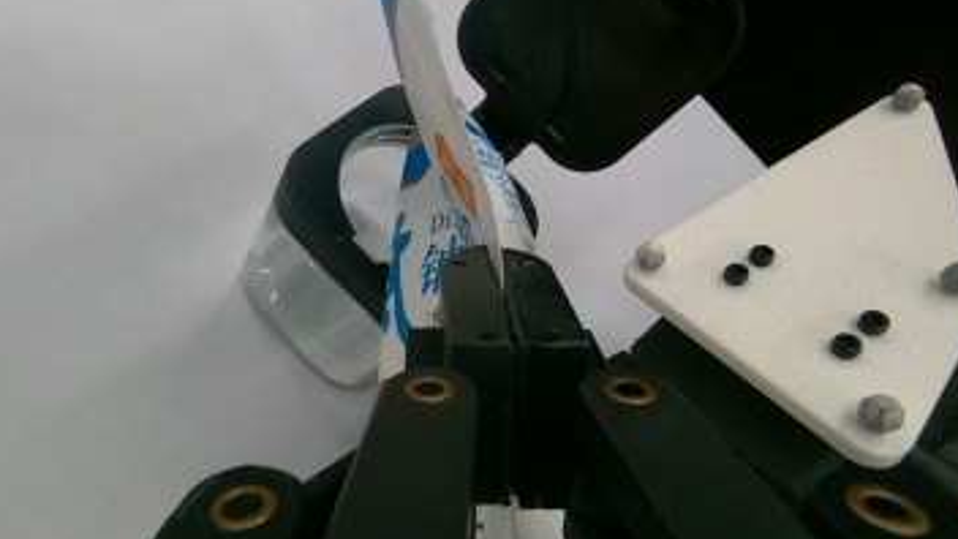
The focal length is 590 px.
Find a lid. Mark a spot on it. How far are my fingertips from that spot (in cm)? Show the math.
Where the fingertips would meet: at (485, 299), depth ~ 11.2 cm
Lid: at (594, 39), depth ~ 18.7 cm
Forward = object depth - fingertip depth = 18.7 - 11.2 = 7.5 cm
Right of the fingertips ~ 4.2 cm
Down from the fingertips ~ -8.1 cm
Total distance = sqrt(forward**2 + right**2 + down**2) = sqrt(7.5**2 + 4.2**2 + (-8.1)**2) = 11.8 cm
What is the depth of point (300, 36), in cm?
30.0
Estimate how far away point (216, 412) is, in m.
0.21
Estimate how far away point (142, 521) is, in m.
0.19
